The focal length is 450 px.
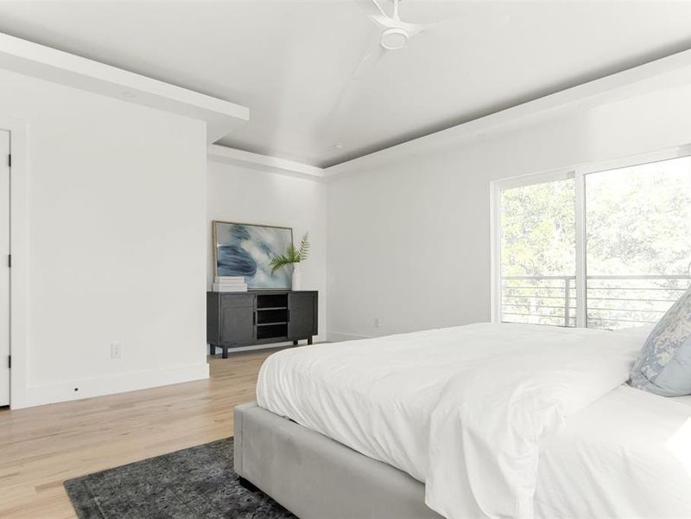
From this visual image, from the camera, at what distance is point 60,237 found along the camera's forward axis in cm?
344

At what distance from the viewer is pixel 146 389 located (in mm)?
3784

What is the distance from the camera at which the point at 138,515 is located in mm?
1765

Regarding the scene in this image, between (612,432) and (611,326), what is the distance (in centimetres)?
339

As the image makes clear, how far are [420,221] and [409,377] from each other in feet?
13.3

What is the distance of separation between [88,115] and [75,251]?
111 cm

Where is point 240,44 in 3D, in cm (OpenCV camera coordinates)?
(-75, -154, 320)

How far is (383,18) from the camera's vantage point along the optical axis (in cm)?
247

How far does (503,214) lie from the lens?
4792 millimetres

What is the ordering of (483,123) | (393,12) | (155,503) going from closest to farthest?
(155,503) < (393,12) < (483,123)

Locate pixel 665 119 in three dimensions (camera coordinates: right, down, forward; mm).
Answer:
(2511, -1096, 3586)

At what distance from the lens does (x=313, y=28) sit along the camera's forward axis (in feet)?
9.82

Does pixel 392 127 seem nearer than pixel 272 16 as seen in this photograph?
No

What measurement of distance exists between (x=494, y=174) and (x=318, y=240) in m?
2.81

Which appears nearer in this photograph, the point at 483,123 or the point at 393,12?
the point at 393,12

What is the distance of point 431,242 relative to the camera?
5.29 meters

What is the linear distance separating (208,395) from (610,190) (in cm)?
383

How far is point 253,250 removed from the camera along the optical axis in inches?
230

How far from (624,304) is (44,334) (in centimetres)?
467

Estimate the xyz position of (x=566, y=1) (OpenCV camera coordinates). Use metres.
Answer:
(1.34, -1.57, 2.77)

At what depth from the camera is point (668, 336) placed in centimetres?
122

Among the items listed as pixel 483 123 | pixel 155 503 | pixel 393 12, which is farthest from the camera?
pixel 483 123

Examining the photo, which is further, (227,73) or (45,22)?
(227,73)
